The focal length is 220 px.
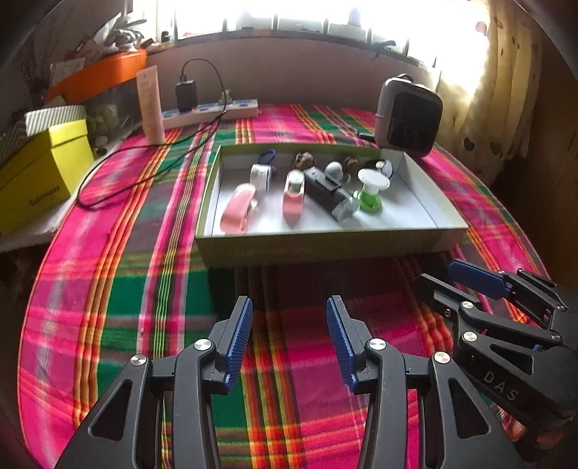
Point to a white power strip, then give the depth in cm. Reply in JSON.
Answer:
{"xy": [209, 109], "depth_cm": 37.4}

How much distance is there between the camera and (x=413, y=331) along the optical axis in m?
0.138

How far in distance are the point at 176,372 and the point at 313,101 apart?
0.674m

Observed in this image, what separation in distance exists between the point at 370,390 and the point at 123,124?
25.48 inches

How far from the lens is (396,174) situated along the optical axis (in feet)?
0.907

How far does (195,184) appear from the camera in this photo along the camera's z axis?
0.234 meters

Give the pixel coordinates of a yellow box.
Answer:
[39,173]

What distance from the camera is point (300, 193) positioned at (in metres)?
0.193

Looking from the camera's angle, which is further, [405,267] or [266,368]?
[405,267]

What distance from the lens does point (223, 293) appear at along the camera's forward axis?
0.152 metres

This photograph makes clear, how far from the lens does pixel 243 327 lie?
0.095 m

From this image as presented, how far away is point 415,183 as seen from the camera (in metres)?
0.242

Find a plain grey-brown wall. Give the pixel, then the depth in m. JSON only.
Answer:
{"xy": [307, 68], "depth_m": 0.469}

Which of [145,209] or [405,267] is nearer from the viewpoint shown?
[405,267]

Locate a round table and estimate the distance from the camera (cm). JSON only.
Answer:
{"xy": [108, 274], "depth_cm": 15.1}

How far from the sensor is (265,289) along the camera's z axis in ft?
0.515

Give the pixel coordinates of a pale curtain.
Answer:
[506, 90]

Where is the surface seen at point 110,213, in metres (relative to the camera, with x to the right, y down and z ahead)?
(-0.212, -0.038, 0.200)

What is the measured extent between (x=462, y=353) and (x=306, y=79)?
66.4cm

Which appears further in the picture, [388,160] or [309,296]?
[388,160]

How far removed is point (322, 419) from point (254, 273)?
0.113m

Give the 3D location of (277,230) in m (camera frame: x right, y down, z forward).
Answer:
(-0.009, -0.013, 0.192)
